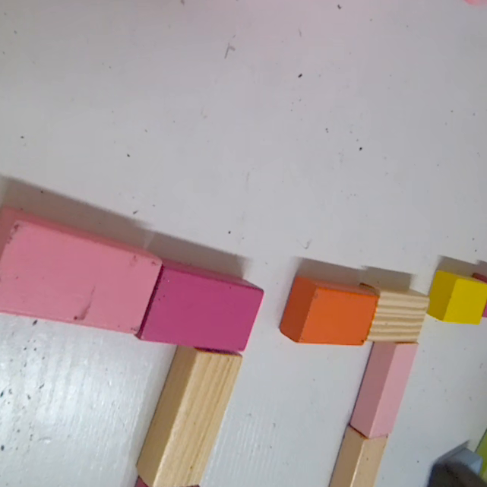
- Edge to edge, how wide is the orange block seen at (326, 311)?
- roughly 0.031 metres
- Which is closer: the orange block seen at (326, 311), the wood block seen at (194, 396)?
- the wood block
